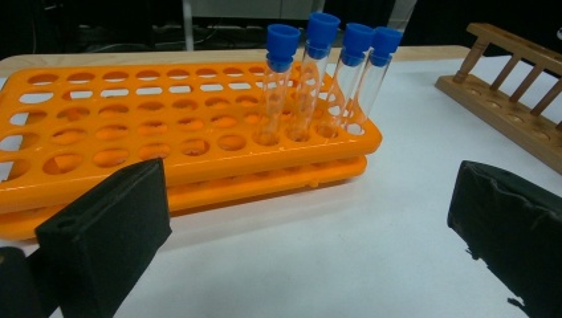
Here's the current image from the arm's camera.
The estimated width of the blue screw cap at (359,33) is 1.5 cm.
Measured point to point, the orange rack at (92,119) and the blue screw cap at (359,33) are 16.6 cm apart.
